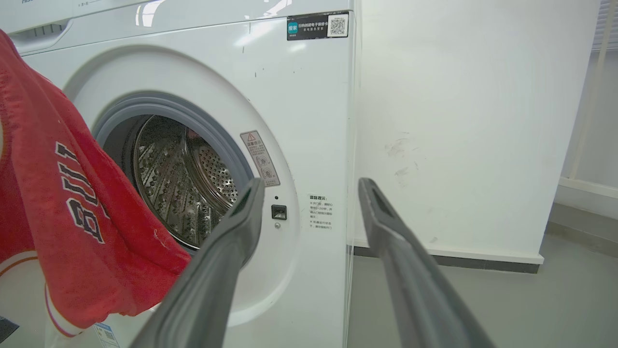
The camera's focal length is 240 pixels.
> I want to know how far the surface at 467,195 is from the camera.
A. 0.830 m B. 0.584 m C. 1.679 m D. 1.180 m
A.
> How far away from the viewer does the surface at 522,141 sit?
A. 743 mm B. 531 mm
A.
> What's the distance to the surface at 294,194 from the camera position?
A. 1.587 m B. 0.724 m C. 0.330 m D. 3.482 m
C.
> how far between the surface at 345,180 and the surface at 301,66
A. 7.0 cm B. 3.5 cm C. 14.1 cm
C.
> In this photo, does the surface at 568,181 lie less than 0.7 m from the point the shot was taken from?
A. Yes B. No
B.
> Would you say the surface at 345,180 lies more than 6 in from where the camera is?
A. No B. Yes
B.
